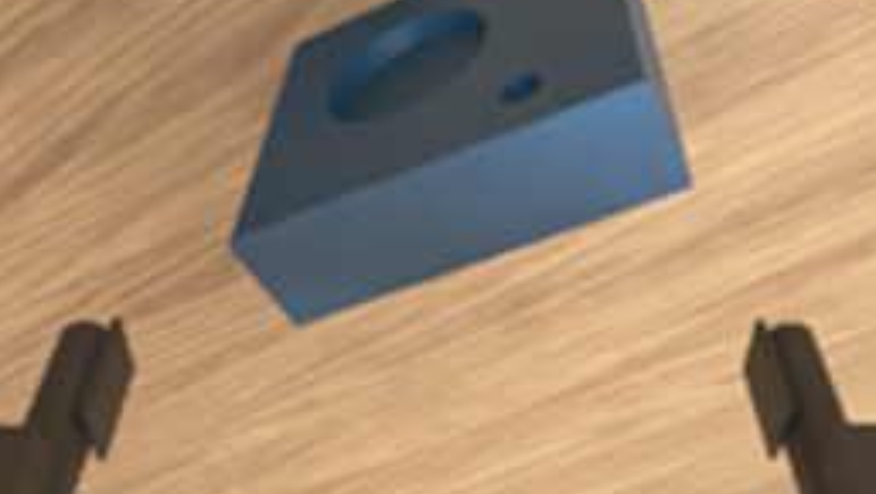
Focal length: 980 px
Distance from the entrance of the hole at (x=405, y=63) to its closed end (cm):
0.5
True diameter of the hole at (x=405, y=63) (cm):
3.4
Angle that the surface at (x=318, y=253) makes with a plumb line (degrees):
90
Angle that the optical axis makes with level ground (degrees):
49
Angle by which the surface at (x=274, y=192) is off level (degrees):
90
